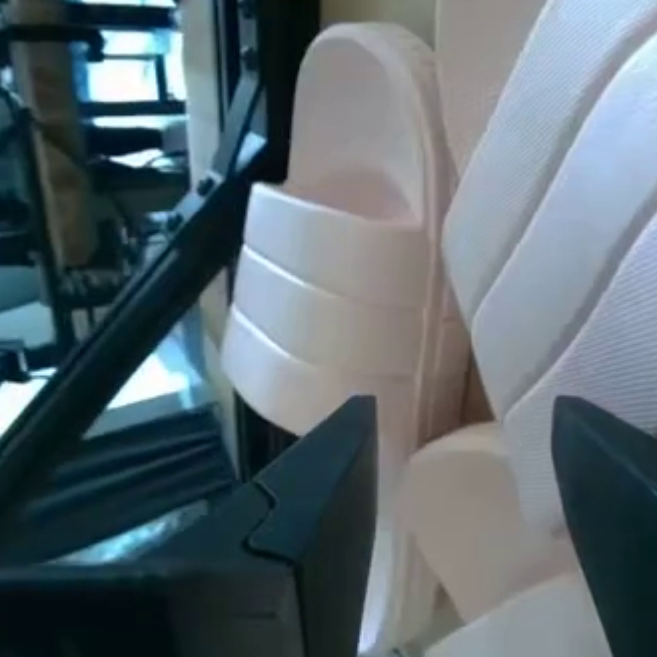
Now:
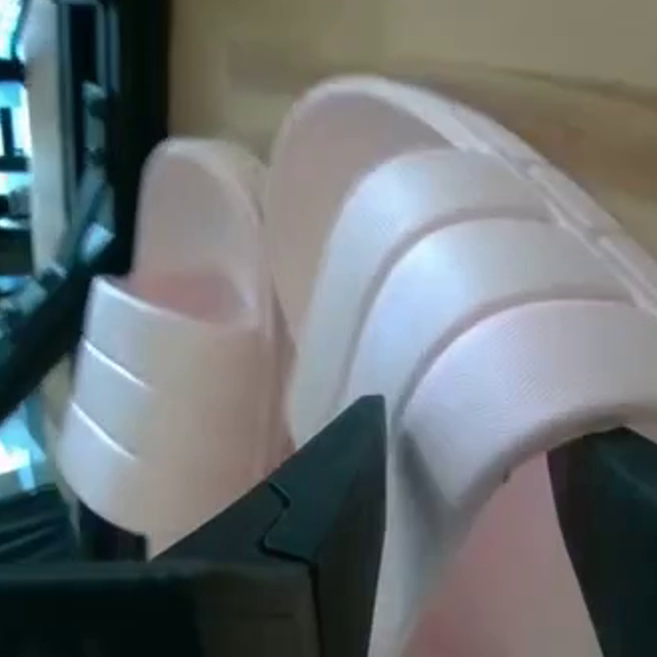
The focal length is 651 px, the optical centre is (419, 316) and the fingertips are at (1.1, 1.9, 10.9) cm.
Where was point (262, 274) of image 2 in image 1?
[427, 165]
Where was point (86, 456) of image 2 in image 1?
[247, 357]
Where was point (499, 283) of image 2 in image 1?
out of view
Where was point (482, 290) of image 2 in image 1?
out of view
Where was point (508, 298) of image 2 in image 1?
out of view
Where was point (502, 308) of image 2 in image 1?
out of view
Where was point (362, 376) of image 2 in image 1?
[547, 238]
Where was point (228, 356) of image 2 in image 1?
[390, 255]
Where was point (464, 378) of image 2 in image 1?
out of view
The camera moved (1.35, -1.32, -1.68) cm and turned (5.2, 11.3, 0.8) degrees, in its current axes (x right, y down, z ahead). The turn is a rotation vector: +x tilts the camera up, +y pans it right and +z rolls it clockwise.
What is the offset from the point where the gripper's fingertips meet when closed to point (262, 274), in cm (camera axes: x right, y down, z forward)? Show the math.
In image 1: (427, 165)
Lens distortion: small
With the camera's turn undone = (427, 165) rotated by (-5.2, -11.3, -0.8) degrees = (296, 225)
Shift in y = 225 - 274 = -49 px
Pixels from centre = 225 - 316 = -91 px
Depth = (focal length · move down - pixels from centre · move ahead) / shift = (651 · (-1.32) - (-91) · (-1.68)) / (-49) = (-859.32 - 152.88) / (-49) = -1012.2 / (-49) = 20.7 cm
Right of the camera = (x - centre x) · depth / focal length = (262 - 419) · 20.7 / 651 = -5.0 cm
Down from the camera = (y - centre y) · depth / focal length = (274 - 316) · 20.7 / 651 = -1.3 cm
From the fingertips = (right, down, depth) - fingertips = (-5.0, -1.3, 20.7) - (1.1, 1.9, 10.9) = (-6.1, -3.2, 9.8) cm
Is that point where the fingertips would close? no
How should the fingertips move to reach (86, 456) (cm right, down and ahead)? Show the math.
In image 1: (247, 357)
Lens distortion: small
With the camera's turn undone = (247, 357) rotated by (-5.2, -11.3, -0.8) degrees = (98, 426)
Shift in y = 426 - 456 = -30 px
Pixels from centre = 426 - 316 = 110 px
Depth = (focal length · move down - pixels from centre · move ahead) / shift = (651 · (-1.32) - 110 · (-1.68)) / (-30) = (-859.32 - (-184.8)) / (-30) = -674.52 / (-30) = 22.5 cm
Right of the camera = (x - centre x) · depth / focal length = (86 - 419) · 22.5 / 651 = -11.5 cm
Down from the camera = (y - centre y) · depth / focal length = (456 - 316) · 22.5 / 651 = 4.8 cm
From the fingertips = (right, down, depth) - fingertips = (-11.5, 4.8, 22.5) - (1.1, 1.9, 10.9) = (-12.6, 2.9, 11.6) cm
Is that point where the fingertips would close? no
